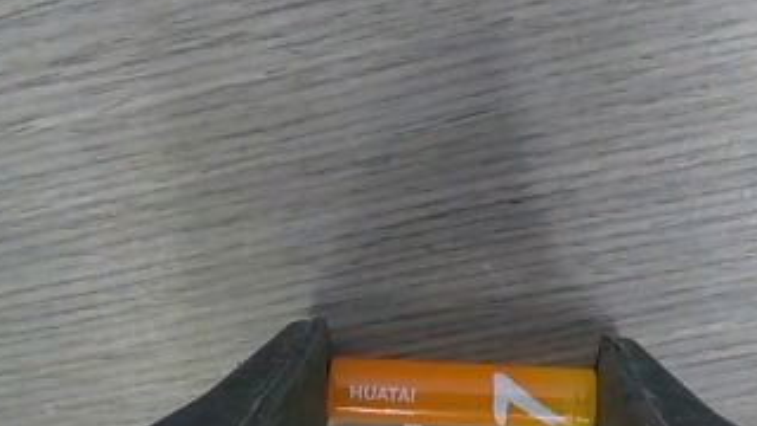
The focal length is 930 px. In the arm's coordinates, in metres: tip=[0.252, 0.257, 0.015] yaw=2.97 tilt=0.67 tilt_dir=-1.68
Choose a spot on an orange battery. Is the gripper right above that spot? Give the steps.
Orange battery: at (519, 398)
Spot straight below the gripper: (461, 356)
Gap right in the image ≈ 0.010 m
Gap up in the image ≈ -0.004 m
Image right, in the arm's axes = (cos(yaw), sin(yaw)) = (cos(2.97), sin(2.97)) = (-0.985, 0.171)
Image up, in the arm's axes = (-sin(yaw), cos(yaw)) = (-0.171, -0.985)
Move = gap right × image right + gap up × image up = 0.010 × (-0.985, 0.171) + (-0.004) × (-0.171, -0.985) = (-0.009, 0.006) m
Target = tip + move = (0.252, 0.257) + (-0.009, 0.006) = (0.243, 0.263) m
Length of the move = √((-0.009)² + 0.006²) = 0.011 m
Lined up (within 0.02 m)? 0.011 < 0.02, so yes
